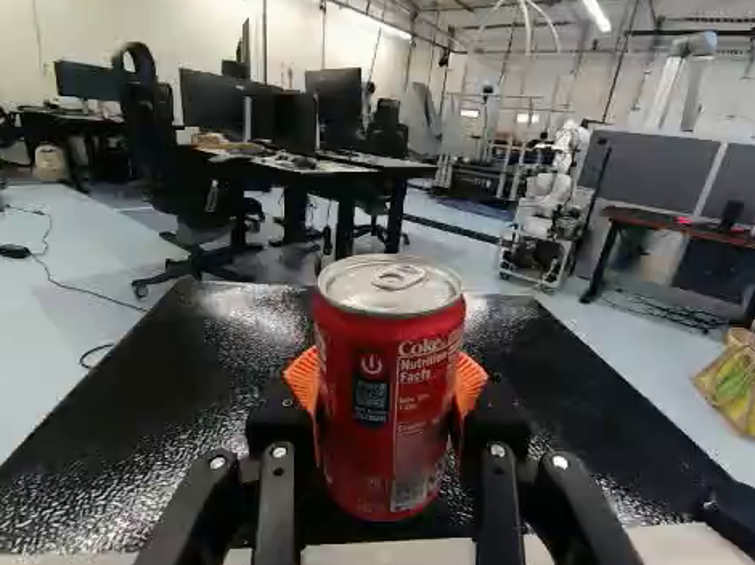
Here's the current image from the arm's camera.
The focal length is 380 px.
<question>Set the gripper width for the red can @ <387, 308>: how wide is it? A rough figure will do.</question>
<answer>about 5 centimeters</answer>
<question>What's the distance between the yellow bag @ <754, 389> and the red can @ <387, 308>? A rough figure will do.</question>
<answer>about 214 centimeters</answer>
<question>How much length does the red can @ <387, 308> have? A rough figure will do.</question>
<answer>about 12 centimeters</answer>
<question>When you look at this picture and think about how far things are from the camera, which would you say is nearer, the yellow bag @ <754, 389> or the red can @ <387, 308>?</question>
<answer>the red can</answer>
